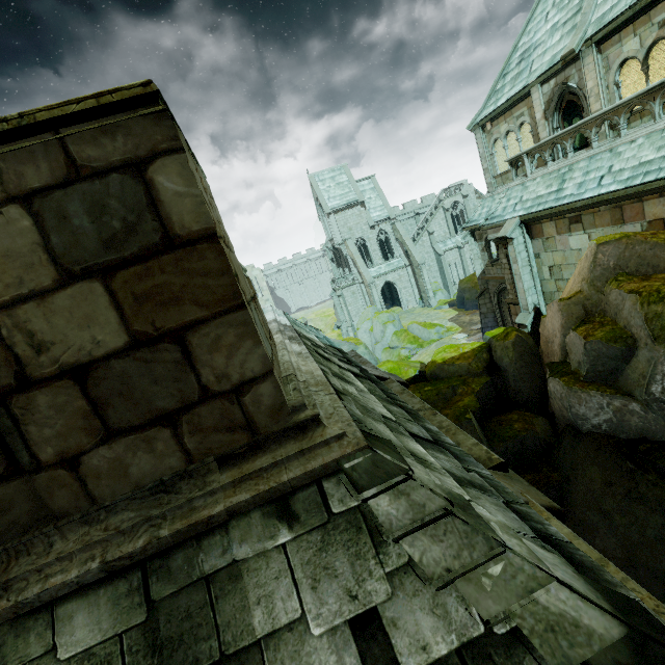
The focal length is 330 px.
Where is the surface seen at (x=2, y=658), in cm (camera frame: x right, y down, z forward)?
(-150, 148, 151)

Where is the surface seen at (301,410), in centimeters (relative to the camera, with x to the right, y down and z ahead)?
(-18, 47, 199)

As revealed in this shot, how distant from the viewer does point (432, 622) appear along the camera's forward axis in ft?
4.97

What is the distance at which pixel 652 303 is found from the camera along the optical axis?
26.5 feet

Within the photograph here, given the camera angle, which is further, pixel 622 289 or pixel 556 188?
pixel 556 188

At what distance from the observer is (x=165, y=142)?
1619 millimetres

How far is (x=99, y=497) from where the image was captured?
179 cm

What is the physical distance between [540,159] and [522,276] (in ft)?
21.5

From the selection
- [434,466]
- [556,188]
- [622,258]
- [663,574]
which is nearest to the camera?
[434,466]

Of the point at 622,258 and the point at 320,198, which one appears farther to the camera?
the point at 320,198

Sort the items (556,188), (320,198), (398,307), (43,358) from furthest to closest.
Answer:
1. (398,307)
2. (320,198)
3. (556,188)
4. (43,358)

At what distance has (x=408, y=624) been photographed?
152 centimetres

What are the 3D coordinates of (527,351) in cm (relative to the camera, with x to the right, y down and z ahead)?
(732, 72, 1249)

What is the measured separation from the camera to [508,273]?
56.8 ft

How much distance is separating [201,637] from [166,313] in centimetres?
154

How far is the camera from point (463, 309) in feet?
120

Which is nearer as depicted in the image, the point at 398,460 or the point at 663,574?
the point at 398,460

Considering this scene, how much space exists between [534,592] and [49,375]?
8.31ft

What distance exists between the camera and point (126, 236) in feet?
5.36

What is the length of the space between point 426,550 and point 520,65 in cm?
2327

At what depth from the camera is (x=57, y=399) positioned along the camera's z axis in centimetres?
168

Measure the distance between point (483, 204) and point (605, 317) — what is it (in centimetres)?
1369

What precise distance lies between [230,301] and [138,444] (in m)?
0.91
